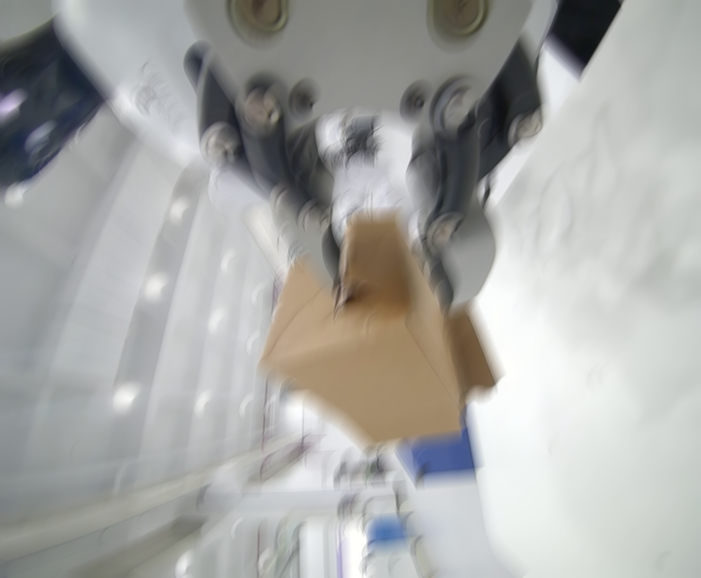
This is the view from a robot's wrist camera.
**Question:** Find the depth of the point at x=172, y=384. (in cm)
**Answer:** about 407.4 centimeters

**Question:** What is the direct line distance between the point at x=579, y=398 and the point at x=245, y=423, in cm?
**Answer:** about 712.6 centimeters

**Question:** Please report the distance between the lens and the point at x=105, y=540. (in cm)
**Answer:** about 266.9 centimeters

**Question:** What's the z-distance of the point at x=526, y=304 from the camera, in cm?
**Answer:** about 37.8 centimeters

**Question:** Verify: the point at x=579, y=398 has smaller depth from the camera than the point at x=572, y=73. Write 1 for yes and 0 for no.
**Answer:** 1

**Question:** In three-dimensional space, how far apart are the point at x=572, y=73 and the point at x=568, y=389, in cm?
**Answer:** about 74.5 centimeters

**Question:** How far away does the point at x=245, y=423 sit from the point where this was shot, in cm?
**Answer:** about 597.4 centimeters

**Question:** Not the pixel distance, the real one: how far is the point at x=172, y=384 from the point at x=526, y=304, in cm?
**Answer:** about 517.6 centimeters

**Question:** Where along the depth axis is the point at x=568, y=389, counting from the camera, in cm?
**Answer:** about 30.4 centimeters

